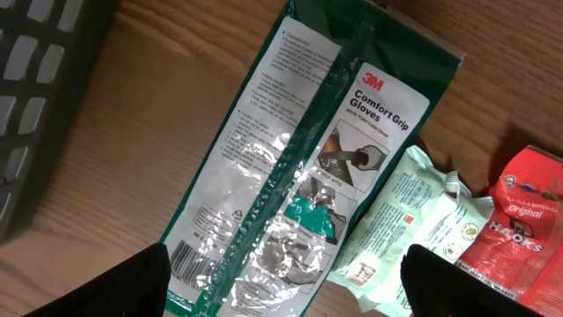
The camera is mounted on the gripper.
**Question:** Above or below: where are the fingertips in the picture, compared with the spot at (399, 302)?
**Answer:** above

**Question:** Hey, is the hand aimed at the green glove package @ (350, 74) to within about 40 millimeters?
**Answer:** no

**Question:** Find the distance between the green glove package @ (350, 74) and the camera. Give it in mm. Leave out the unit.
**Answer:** 211

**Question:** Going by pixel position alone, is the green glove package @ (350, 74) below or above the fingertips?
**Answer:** above

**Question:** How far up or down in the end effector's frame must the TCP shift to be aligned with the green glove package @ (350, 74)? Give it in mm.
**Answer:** up by 35

